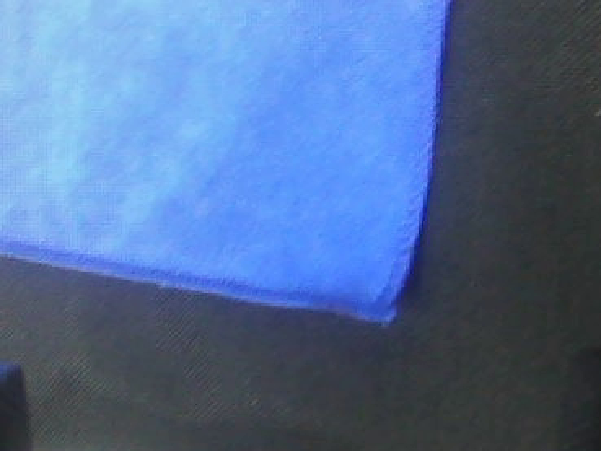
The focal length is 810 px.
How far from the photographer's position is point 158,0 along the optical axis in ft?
0.918

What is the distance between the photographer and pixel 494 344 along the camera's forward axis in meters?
0.245

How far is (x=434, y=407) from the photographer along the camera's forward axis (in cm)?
25.4

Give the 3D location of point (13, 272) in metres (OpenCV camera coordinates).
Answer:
(-0.111, 0.018, 0.314)

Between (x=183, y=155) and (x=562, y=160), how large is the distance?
0.409 feet

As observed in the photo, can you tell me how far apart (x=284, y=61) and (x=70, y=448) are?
16.7 cm

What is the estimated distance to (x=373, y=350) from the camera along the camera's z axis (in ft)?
0.853

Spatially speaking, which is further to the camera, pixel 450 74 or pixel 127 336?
pixel 127 336

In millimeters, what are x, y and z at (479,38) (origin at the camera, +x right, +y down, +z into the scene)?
(53, -55, 240)

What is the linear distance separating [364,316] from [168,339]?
7.4 centimetres

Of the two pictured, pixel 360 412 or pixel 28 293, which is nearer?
pixel 360 412

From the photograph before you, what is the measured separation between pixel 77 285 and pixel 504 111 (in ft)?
0.545

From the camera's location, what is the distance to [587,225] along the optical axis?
0.232m

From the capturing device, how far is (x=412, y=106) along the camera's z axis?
24.9cm

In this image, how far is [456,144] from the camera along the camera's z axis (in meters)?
0.245

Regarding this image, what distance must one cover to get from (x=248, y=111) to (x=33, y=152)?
91 mm

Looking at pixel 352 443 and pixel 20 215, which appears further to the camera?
pixel 20 215

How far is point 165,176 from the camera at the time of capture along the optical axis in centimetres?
28.5

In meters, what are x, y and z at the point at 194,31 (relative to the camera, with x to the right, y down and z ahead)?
(-0.036, -0.066, 0.276)

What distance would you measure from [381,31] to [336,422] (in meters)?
0.126

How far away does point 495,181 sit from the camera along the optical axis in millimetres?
241
